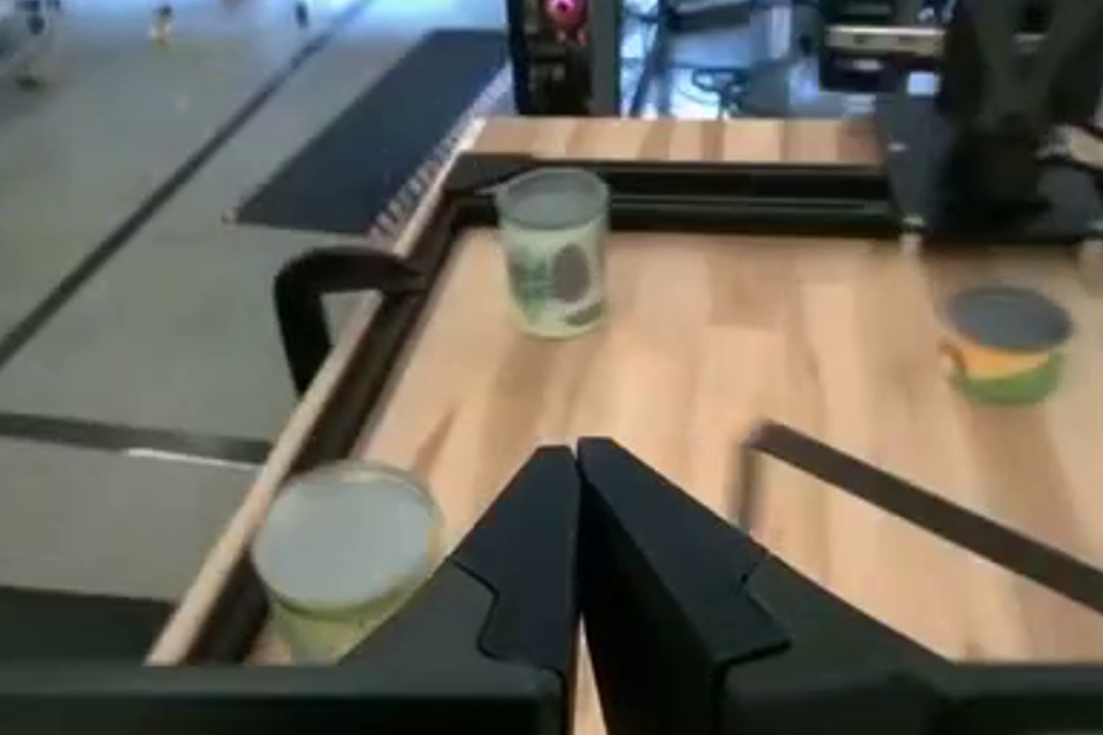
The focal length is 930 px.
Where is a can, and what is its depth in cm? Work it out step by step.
Pixel: (343, 549)
Endpoints: (270, 604), (421, 484)
Apparent size = sqrt((421 - 270)**2 + (604 - 484)**2) = 193 px
Physical size ~ 6.9 cm
Distance = focal length * physical size / apparent size = 930 * 6.9 / 193 = 33.2 cm
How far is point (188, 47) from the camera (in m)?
3.60
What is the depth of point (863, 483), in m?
0.46
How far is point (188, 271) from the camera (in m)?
2.28
